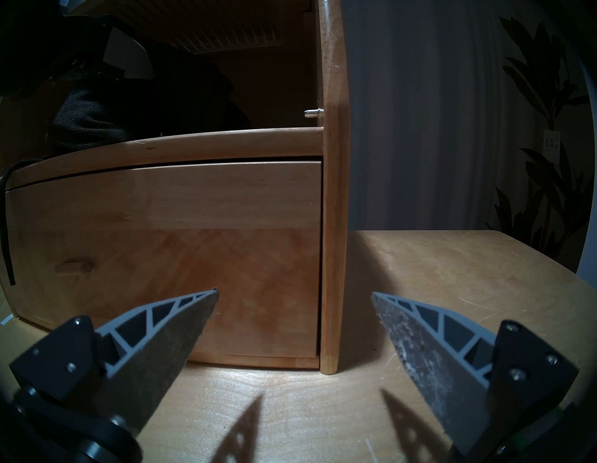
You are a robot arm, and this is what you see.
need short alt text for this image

Open gripper facing a wooden cabinet

Please determine whether the surface at [242, 92] is closer to the camera than the point at pixel [74, 266]. (Y/N)

N

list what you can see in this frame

A wooden cabinet with a drawer and an open shelf holding dark items, a light wood surface, a leafy plant design, a grey backdrop and two gripper fingers.

I'd like the distance from the camera to the surface at [282, 432]. A rough figure will do. Reply in plain English.

It's roughly 12 centimeters from the lens.

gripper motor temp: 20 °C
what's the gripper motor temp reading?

The gripper motor is reading 20 °C.

Need depth of the surface at [355, 177] from the camera. A rough figure will do. Reply in plain English.

About 95 centimeters from the camera.

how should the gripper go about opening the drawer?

Grip the small wooden handle on its front and pull straight out slowly.

